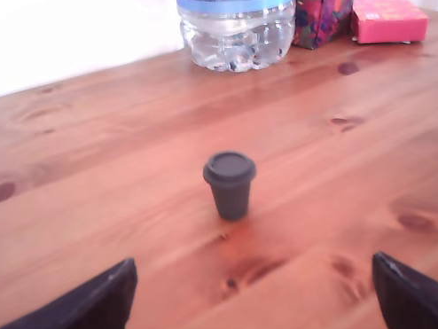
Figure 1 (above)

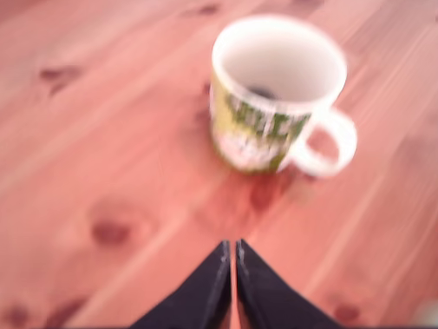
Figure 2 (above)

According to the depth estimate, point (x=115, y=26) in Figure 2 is 35.2 cm from the camera.
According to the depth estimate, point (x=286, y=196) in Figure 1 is 30.2 cm from the camera.
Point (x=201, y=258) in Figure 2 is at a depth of 24.6 cm.
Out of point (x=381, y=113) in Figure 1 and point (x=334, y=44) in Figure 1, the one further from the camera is point (x=334, y=44) in Figure 1.
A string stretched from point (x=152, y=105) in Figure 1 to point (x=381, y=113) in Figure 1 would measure 24.5 cm.
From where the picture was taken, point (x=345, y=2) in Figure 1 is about 57.1 cm away.
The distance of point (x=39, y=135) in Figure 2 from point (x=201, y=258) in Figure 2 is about 14.5 cm.
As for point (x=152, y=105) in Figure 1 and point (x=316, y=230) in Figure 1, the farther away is point (x=152, y=105) in Figure 1.
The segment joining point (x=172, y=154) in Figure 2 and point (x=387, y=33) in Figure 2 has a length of 26.7 cm.
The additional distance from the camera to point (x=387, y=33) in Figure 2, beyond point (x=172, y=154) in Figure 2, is 11.6 cm.
